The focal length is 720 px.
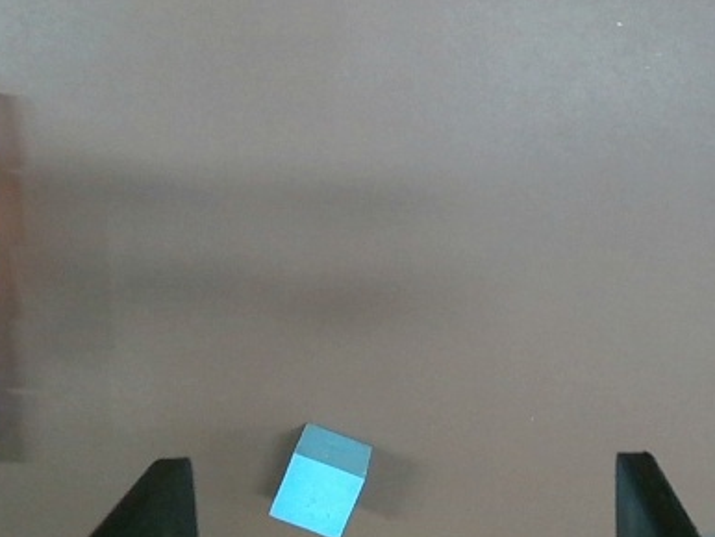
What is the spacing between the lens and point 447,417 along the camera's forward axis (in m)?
0.64

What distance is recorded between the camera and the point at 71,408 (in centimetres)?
67.9

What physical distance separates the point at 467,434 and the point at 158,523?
1.711 feet

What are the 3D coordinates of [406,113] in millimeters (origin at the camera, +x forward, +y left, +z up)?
(585, -41, 128)

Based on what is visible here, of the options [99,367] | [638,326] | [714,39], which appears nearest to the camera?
[714,39]

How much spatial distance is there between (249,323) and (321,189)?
5.22 inches

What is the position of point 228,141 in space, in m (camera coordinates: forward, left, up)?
(0.609, 0.106, 0.107)

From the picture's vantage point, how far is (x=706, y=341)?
1.945 ft

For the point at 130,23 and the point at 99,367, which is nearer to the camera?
the point at 130,23

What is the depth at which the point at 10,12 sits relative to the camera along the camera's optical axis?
60.9 centimetres

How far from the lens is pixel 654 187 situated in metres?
0.57

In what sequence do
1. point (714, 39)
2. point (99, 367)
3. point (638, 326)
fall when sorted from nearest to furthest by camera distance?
point (714, 39) → point (638, 326) → point (99, 367)

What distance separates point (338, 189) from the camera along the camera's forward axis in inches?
23.85

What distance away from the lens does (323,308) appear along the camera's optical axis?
63.0cm

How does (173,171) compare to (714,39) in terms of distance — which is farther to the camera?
(173,171)

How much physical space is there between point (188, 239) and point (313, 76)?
6.90 inches

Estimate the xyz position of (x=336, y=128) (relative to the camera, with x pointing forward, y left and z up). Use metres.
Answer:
(0.595, 0.017, 0.116)

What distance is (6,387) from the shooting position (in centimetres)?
68.2

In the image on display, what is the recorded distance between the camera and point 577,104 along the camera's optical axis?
22.22 inches

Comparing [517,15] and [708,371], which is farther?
[708,371]

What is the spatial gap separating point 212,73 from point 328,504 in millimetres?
365

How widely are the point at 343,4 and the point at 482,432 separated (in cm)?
38.4

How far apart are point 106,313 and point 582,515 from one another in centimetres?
45.5
